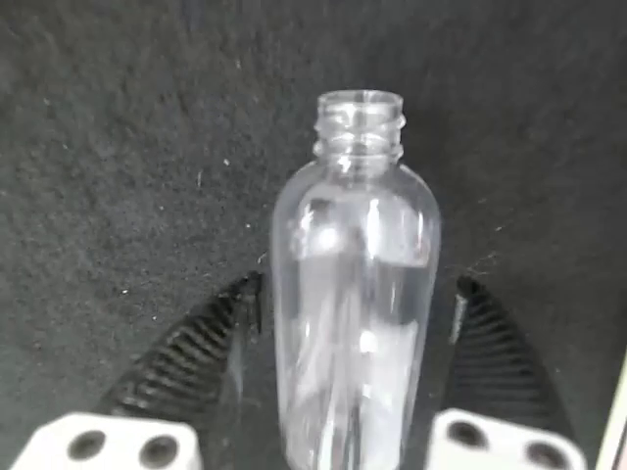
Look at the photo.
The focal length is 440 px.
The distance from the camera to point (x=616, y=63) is 10.4 centimetres.
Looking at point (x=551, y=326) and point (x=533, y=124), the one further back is point (x=551, y=326).
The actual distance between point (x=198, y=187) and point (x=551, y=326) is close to 11.5 centimetres.
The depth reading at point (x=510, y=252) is 12.8 centimetres.
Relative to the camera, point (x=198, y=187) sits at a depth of 12.6 centimetres.
